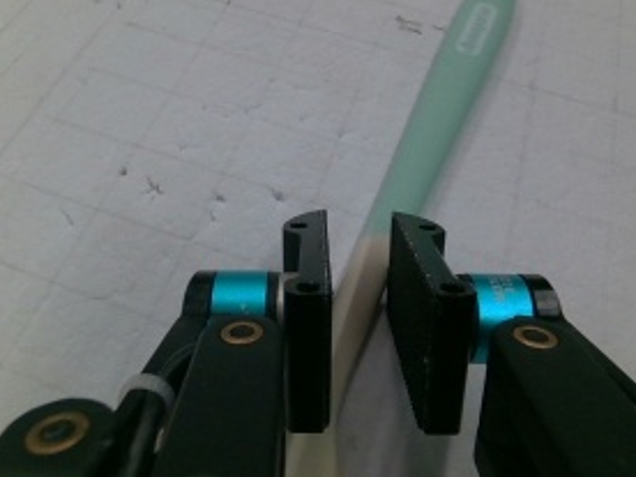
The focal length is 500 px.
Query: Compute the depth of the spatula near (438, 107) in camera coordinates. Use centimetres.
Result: 13.6 centimetres.
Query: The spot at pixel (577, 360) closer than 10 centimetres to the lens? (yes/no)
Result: Yes.
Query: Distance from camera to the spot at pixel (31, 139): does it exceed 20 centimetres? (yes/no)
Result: No.
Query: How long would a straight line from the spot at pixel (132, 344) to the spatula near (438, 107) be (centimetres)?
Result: 9.8 centimetres.
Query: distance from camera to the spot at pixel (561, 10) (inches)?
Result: 6.4 inches.
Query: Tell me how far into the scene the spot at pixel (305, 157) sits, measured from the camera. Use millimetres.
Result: 129 millimetres.
